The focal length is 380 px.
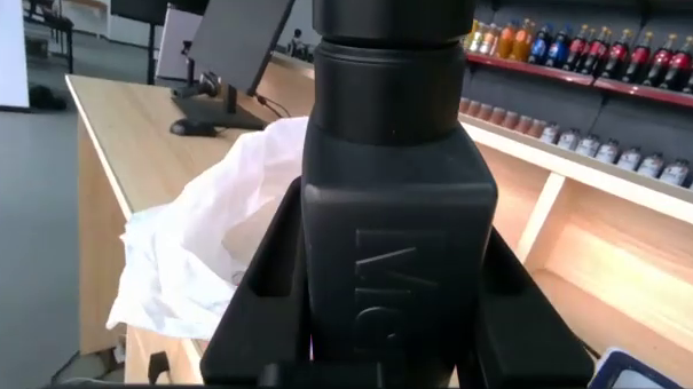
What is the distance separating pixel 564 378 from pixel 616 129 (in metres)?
2.13

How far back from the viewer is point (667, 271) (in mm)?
457

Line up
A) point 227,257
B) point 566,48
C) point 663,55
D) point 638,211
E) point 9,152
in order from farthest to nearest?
point 9,152, point 566,48, point 663,55, point 638,211, point 227,257

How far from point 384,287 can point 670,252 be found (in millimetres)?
547

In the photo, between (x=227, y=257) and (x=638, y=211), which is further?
(x=638, y=211)

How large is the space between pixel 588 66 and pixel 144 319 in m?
2.12

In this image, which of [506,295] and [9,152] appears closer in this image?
[506,295]

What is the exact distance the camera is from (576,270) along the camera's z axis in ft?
1.76

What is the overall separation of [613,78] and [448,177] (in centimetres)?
213.7

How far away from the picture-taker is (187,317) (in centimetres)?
26.8

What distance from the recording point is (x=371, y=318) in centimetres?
7.8

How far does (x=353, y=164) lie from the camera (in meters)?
0.07

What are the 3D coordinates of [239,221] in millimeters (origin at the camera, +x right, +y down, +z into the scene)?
(-125, 32, 438)

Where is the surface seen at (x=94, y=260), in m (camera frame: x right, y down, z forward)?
(-0.801, 0.209, 1.183)

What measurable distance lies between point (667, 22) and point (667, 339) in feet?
5.96

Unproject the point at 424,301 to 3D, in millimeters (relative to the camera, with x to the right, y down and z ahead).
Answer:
(16, 22, 76)

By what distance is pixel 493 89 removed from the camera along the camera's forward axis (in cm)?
224.0

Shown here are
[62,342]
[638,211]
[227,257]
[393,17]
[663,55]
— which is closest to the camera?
[393,17]

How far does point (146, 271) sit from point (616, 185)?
1.641 feet

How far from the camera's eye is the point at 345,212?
2.58 inches

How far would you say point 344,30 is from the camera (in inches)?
2.65

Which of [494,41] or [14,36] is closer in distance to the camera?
[494,41]

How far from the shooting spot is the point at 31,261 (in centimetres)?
166.9
